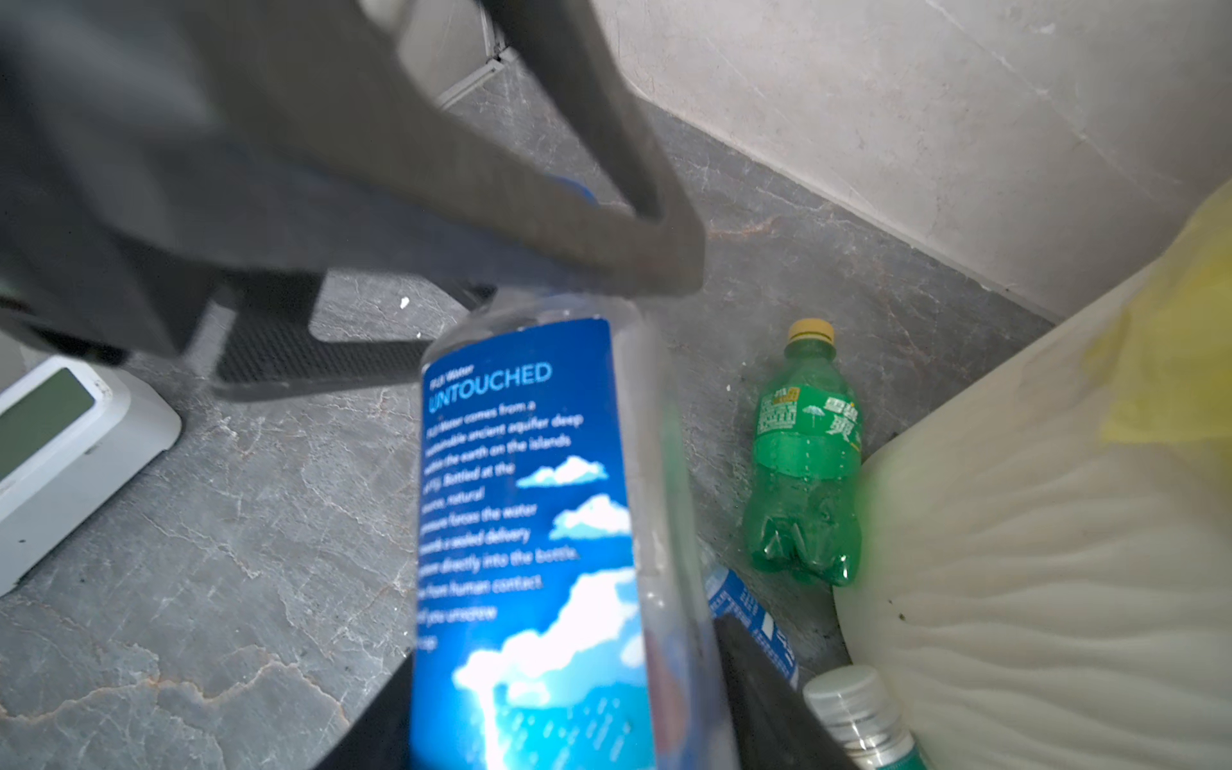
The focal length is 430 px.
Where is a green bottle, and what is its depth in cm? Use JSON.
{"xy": [802, 527], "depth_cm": 23.1}
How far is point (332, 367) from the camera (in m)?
0.103
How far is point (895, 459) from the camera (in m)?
0.243
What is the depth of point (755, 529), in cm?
24.3
